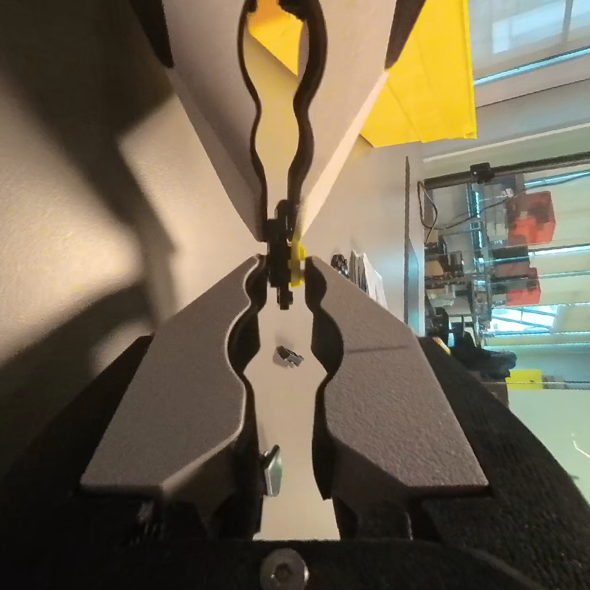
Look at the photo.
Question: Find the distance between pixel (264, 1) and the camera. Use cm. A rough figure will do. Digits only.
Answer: 19

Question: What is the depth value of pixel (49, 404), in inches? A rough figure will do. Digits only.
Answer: 4

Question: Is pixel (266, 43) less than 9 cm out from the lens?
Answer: No.

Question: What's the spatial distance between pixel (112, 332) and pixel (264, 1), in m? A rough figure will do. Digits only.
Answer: 0.18

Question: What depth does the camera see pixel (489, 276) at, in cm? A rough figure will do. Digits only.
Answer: 467

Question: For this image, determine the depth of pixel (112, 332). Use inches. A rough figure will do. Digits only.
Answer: 5

